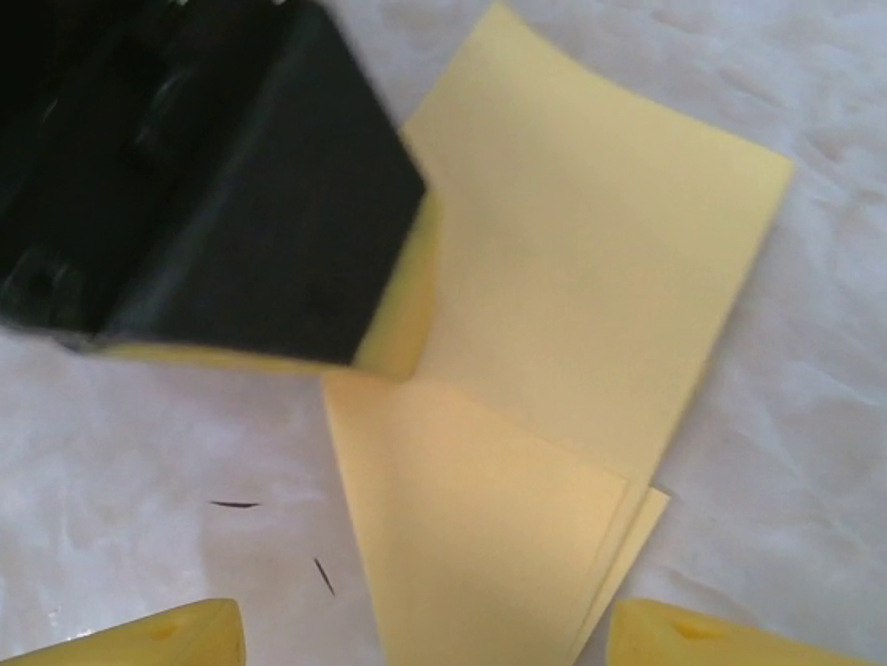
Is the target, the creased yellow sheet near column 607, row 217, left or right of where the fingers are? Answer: right
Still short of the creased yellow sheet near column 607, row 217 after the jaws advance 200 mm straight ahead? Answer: nope
